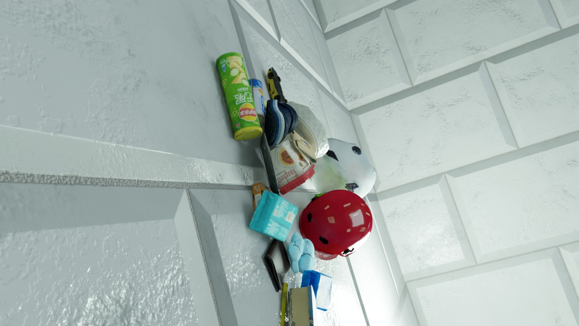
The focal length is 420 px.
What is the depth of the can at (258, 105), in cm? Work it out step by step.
Opposite edges: (252, 78), (263, 124)
Actual span parallel to the image plane ≈ 13.1 cm
Span in pixels = √((263 - 252)² + (124 - 78)²) = 47 px
Distance = focal length × actual span / span in pixels = 420 × 13.1 / 47 = 117.1 cm
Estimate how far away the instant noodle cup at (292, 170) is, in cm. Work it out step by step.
Opposite edges: (276, 146), (302, 184)
Actual span parallel to the image plane ≈ 12.9 cm
Span in pixels = √((302 - 276)² + (184 - 146)²) = 46 px
Distance = focal length × actual span / span in pixels = 420 × 12.9 / 46 = 117.8 cm
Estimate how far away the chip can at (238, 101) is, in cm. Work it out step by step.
Opposite edges: (228, 52), (249, 139)
Actual span parallel to the image plane ≈ 22.2 cm
Span in pixels = √((249 - 228)² + (139 - 52)²) = 89 px
Distance = focal length × actual span / span in pixels = 420 × 22.2 / 89 = 104.8 cm
